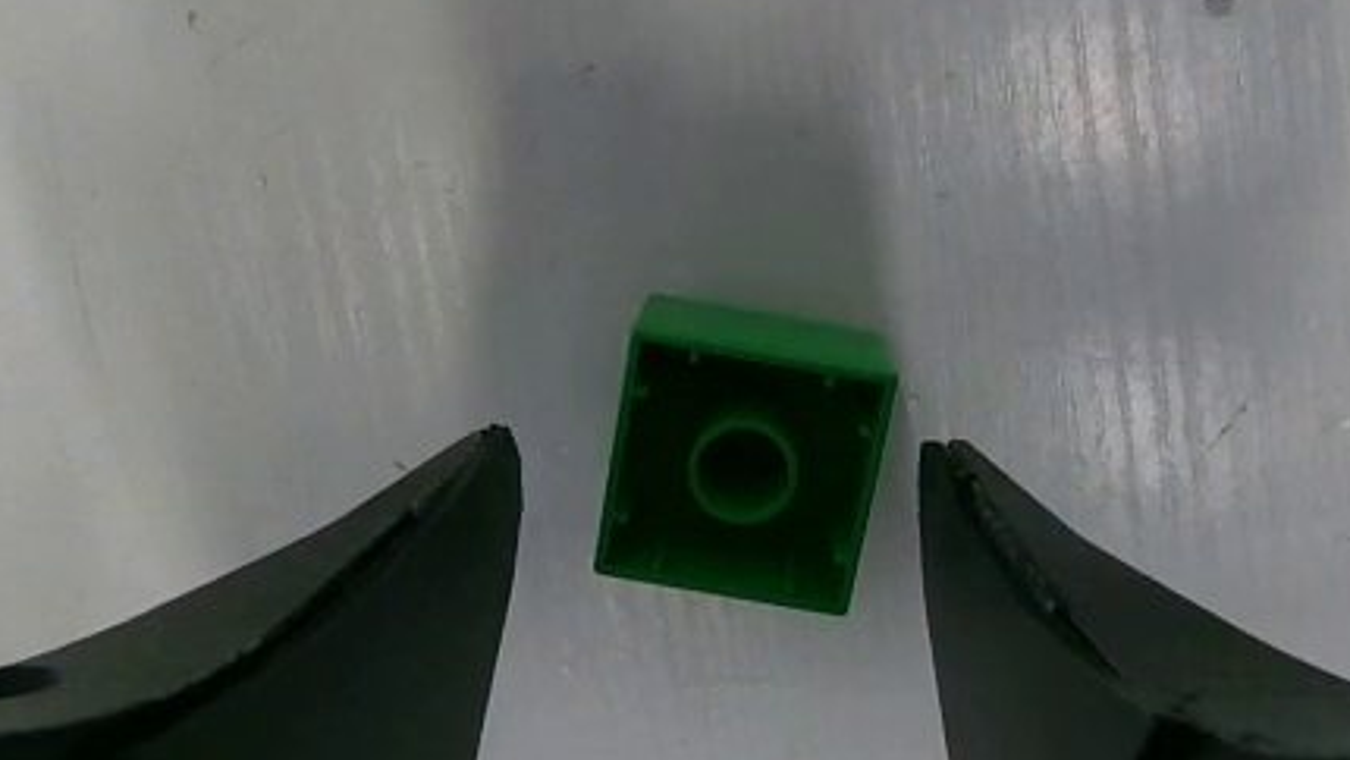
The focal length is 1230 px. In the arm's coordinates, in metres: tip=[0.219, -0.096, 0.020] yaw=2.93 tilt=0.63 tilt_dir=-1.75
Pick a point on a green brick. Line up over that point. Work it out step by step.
Green brick: pixel (745, 456)
Going straight down, the gripper lands at: (716, 464)
Error right in the image ≈ 0.004 m
Error up in the image ≈ 0.002 m
Image right, in the arm's axes = (cos(yaw), sin(yaw)) = (cos(2.93), sin(2.93)) = (-0.978, 0.210)
Image up, in the arm's axes = (-sin(yaw), cos(yaw)) = (-0.210, -0.978)
Move = error right · image right + error up · image up = 0.004 · (-0.978, 0.210) + 0.002 · (-0.210, -0.978) = (-0.004, -0.001) m
New position = tip + move = (0.219, -0.096) + (-0.004, -0.001) = (0.215, -0.097) m
Length of the move = √((-0.004)² + (-0.001)²) = 0.004 m
Lined up to begin with (within 0.02 m)? 0.004 < 0.02, so yes
